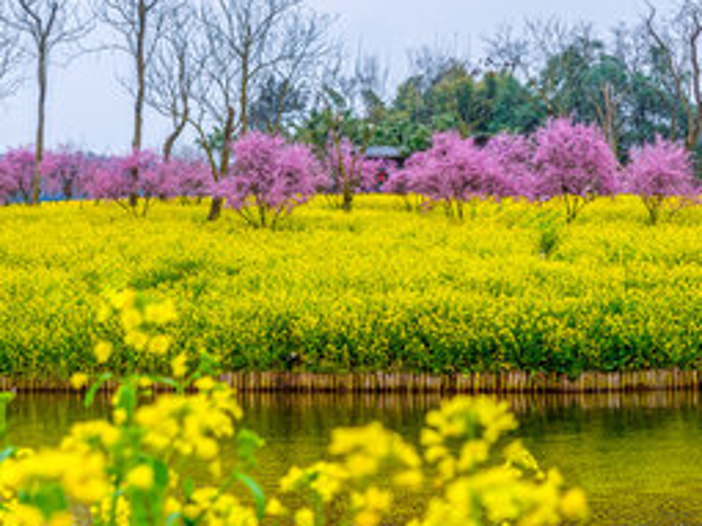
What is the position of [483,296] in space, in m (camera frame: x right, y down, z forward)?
(1.99, 0.49, 19.52)

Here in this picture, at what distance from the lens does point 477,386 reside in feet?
55.3

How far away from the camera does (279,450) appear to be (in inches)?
488

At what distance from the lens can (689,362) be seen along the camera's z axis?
17047mm

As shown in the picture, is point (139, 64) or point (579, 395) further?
point (139, 64)

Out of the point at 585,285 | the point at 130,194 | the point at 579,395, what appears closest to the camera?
the point at 579,395

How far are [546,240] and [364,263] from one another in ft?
14.4

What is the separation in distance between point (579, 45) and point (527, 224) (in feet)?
118

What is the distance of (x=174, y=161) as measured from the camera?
39394mm

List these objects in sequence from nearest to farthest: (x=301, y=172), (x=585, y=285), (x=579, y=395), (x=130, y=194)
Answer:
(x=579, y=395) < (x=585, y=285) < (x=301, y=172) < (x=130, y=194)

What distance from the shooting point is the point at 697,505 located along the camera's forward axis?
9078 mm

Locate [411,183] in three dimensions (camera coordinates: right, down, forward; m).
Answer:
(1.67, -2.15, 35.46)

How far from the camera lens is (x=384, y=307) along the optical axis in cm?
1881

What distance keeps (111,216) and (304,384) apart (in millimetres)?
19908

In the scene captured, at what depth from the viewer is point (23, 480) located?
7.71 ft

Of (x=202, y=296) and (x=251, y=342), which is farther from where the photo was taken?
(x=202, y=296)

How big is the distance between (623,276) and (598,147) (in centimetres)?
1205

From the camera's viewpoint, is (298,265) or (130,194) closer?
(298,265)

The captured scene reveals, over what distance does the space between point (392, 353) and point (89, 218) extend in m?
19.6

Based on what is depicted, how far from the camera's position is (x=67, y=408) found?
1638 cm

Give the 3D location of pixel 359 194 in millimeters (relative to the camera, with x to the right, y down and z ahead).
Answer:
(343, -2382, 45808)

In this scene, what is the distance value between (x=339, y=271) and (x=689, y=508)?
13.9 meters

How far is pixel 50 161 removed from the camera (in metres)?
49.8
